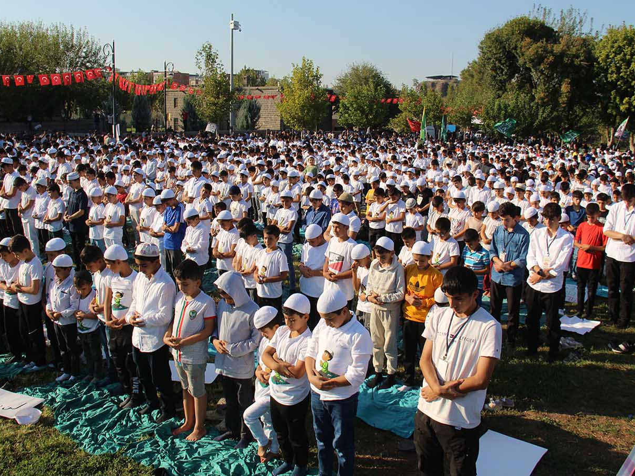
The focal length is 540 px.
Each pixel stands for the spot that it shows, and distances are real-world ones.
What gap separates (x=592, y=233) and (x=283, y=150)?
17.0 metres

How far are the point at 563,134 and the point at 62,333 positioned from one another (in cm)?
3893

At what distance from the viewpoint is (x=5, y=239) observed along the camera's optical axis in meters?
6.70

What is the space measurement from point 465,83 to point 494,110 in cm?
3071

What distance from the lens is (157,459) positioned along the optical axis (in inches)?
195

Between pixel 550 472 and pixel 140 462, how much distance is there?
370 cm

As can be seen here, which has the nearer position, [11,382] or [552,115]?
[11,382]

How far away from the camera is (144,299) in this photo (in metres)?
5.29

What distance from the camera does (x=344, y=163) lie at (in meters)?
19.0

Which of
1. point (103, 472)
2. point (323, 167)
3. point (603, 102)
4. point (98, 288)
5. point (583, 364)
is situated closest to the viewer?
point (103, 472)

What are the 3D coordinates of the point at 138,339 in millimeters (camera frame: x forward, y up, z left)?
(5344, -1016, 1782)

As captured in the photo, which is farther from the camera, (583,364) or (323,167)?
(323,167)

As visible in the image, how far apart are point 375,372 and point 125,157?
47.2 ft

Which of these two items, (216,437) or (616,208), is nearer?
(216,437)

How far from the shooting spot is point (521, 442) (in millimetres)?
5088

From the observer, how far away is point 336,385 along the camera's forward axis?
402 cm

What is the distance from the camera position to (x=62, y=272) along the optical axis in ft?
20.1

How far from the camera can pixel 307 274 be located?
698 centimetres

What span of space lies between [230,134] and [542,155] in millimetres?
22357

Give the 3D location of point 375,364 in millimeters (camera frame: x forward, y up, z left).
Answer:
(6214, -1451, -665)

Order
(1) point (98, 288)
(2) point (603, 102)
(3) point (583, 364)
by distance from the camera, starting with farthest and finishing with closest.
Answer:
(2) point (603, 102)
(3) point (583, 364)
(1) point (98, 288)

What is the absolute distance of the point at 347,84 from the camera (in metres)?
55.3

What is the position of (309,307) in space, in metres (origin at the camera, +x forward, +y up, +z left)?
(4.37, -0.56, 0.07)
